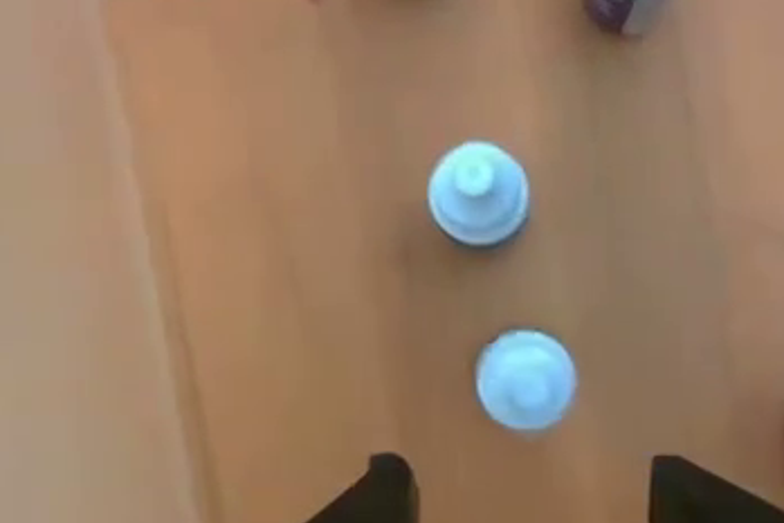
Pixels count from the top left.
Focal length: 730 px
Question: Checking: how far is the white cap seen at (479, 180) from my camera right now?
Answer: 0.119 m

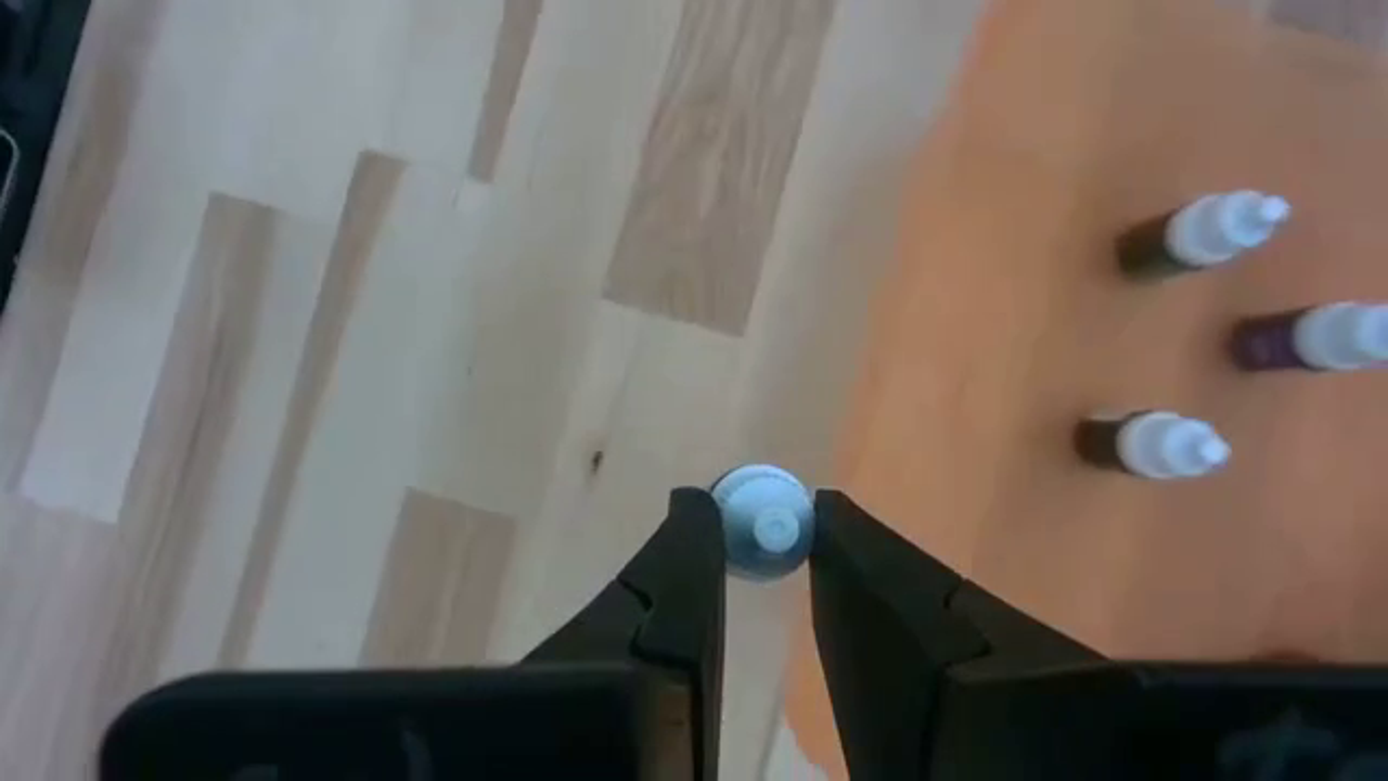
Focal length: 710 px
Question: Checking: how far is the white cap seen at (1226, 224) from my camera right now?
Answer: 0.175 m

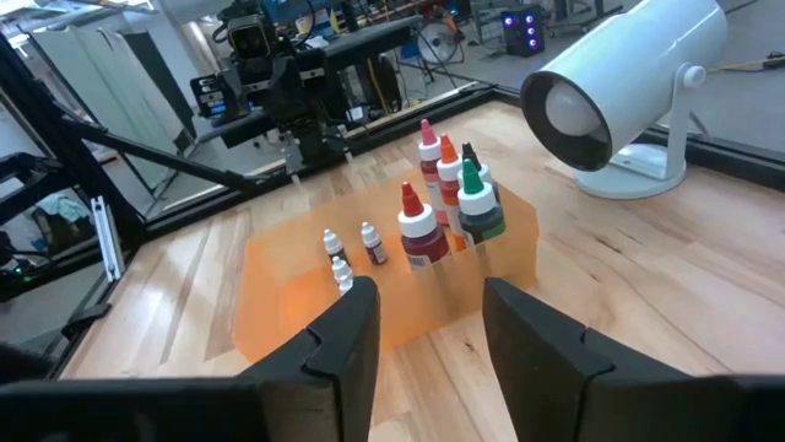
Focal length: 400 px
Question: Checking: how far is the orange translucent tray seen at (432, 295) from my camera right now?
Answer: 0.305 m

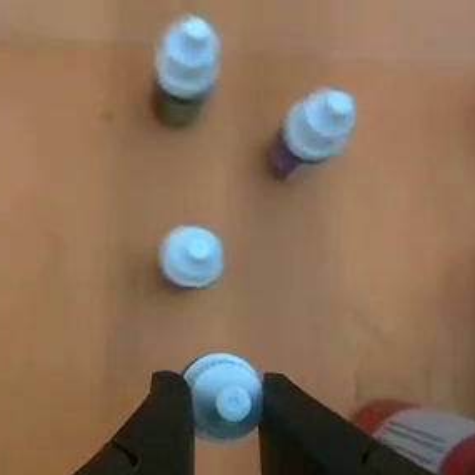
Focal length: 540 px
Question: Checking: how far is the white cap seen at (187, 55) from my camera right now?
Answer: 0.151 m

